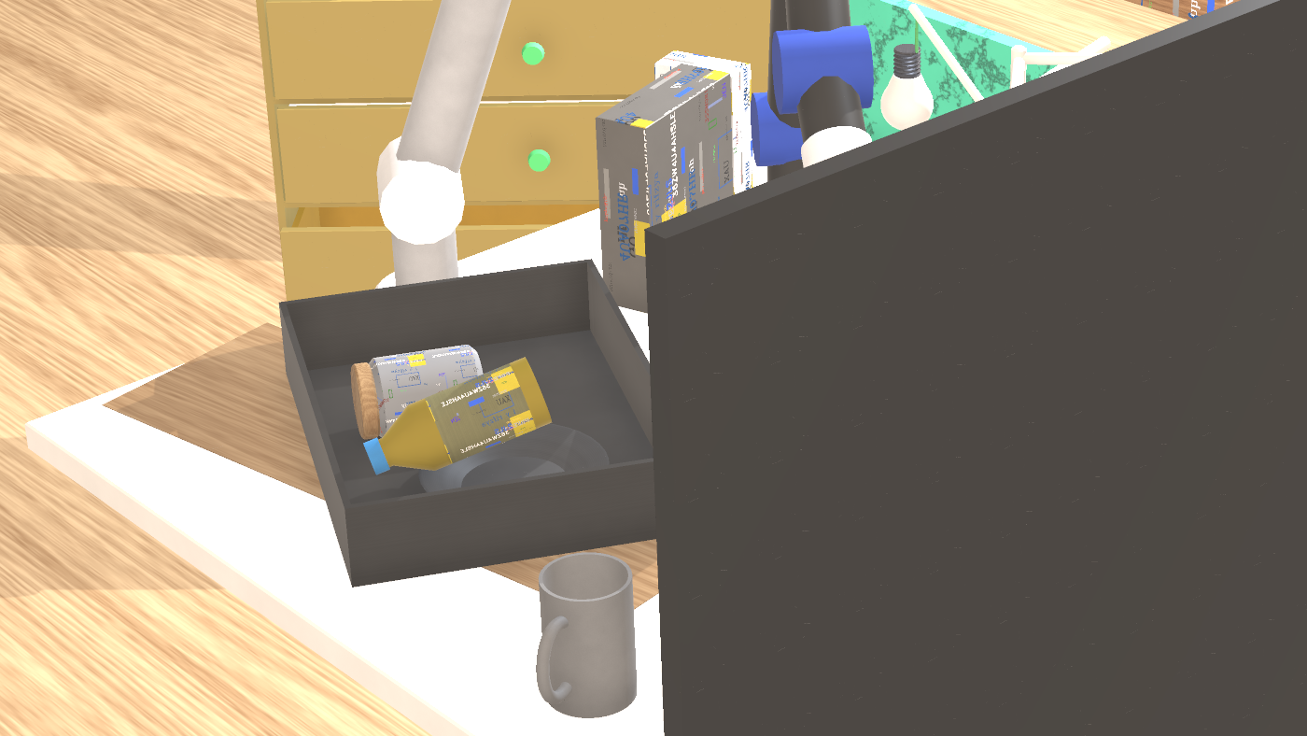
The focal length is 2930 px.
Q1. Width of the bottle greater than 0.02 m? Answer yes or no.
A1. yes

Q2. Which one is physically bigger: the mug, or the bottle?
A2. the bottle

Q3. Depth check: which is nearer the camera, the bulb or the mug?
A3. the mug

